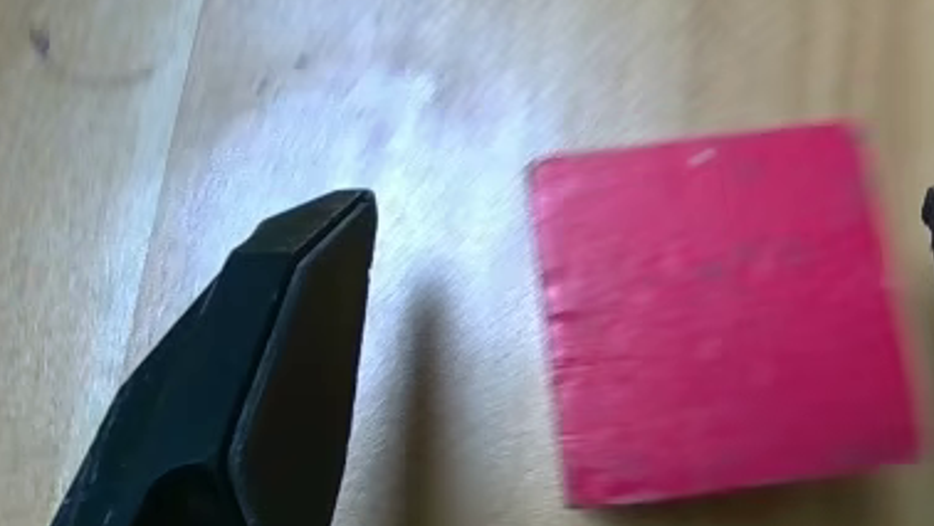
* **width across the red block at (727, 312):** 3.8 cm
